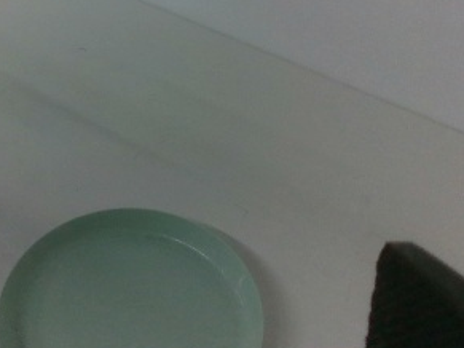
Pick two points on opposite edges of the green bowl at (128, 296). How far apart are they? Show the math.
Real span ≈ 18.5 cm
Edges: (2, 296), (259, 296)
Span in the image = 259 − 2 = 257 px
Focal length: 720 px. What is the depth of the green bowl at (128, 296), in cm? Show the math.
Depth = focal length × real span ÷ span in the image = 720 × 18.5 ÷ 257 = 51.8 cm
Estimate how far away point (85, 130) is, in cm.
67.0
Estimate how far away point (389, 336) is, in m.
0.11
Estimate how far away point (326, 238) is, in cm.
58.8
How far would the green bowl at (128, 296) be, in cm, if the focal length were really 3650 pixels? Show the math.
Depth = focal length × real span ÷ span in the image = 3650 × 18.5 ÷ 257 = 262.7 cm
